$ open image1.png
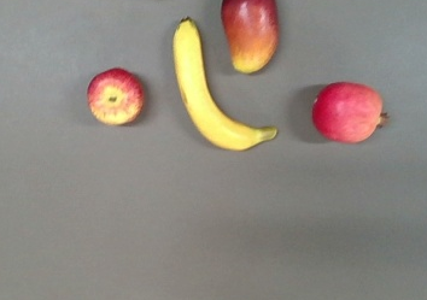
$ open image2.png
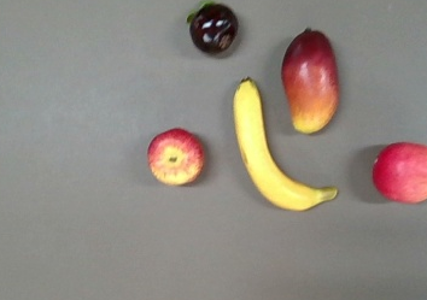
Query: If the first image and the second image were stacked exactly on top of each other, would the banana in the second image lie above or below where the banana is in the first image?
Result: below
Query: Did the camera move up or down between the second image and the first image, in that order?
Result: down
